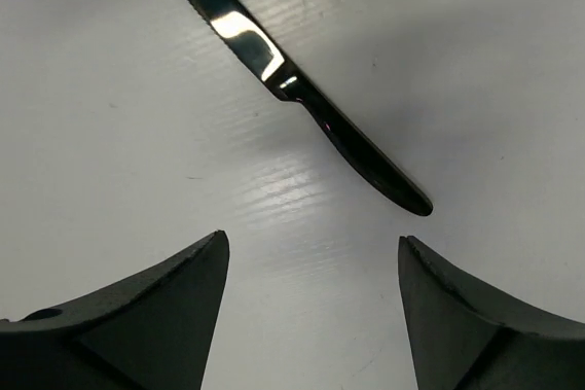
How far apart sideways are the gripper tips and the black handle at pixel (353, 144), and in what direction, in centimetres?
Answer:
1.9 centimetres right.
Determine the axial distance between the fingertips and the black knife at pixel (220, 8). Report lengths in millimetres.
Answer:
115 millimetres.
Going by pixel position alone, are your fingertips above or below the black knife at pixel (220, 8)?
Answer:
Below.
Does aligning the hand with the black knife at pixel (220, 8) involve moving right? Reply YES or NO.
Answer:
NO.
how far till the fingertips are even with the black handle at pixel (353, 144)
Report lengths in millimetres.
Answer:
79 millimetres.
